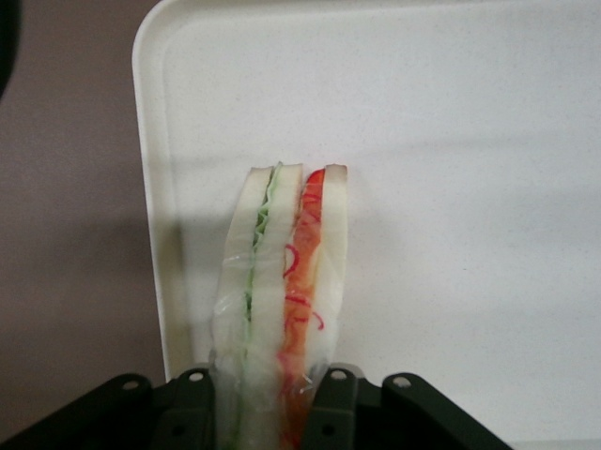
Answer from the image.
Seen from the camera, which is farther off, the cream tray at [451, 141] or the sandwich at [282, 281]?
the cream tray

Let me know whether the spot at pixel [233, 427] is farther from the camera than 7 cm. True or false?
true

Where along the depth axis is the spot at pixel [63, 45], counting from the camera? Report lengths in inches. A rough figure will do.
7 in

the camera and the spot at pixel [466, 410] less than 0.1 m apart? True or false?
false

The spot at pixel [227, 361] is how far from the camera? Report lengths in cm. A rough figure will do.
12 cm

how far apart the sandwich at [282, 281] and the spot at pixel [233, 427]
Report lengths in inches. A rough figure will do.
2 in

